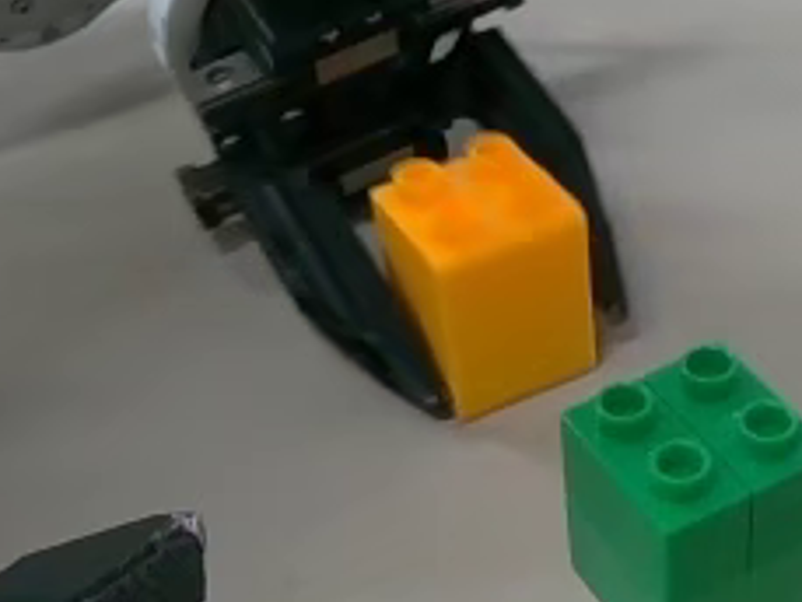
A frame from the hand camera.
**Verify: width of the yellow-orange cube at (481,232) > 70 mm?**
No

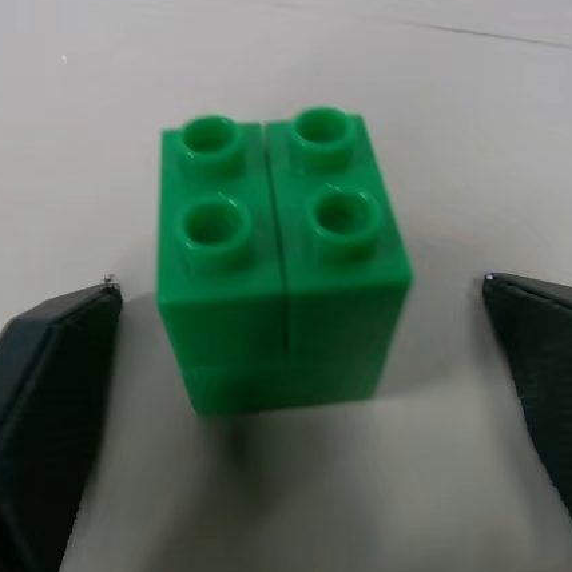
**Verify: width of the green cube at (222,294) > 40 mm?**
No

